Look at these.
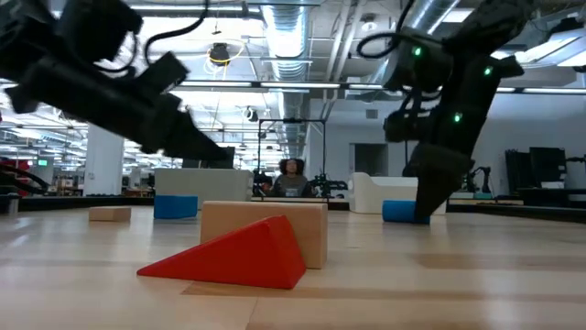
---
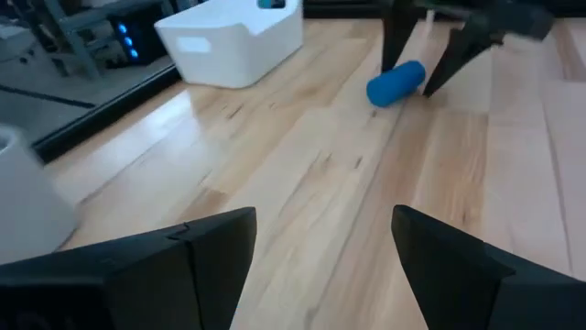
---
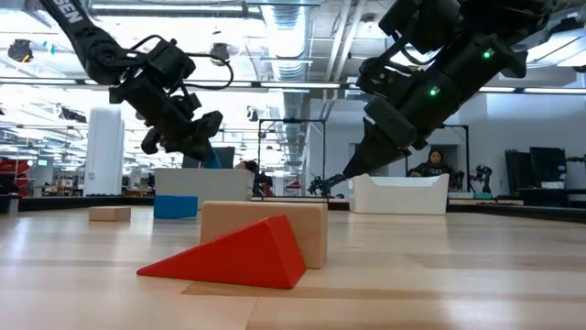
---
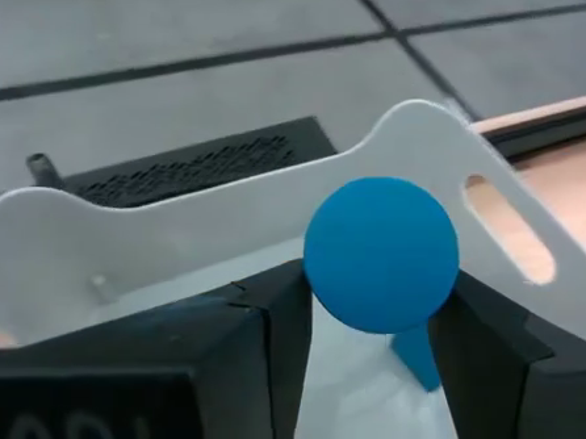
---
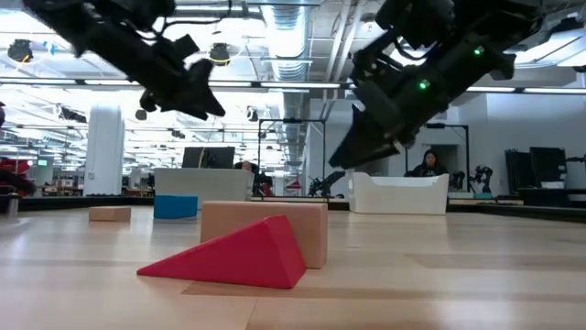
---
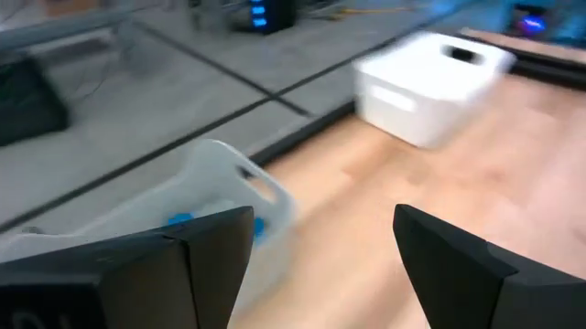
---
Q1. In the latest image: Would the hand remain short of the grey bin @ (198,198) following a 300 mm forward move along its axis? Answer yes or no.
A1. No

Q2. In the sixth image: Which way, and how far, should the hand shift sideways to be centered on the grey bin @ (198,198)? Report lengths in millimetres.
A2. 116 to the left

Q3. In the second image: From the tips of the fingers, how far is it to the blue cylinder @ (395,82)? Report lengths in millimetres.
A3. 239

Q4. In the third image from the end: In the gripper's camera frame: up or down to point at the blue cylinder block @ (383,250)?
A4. up

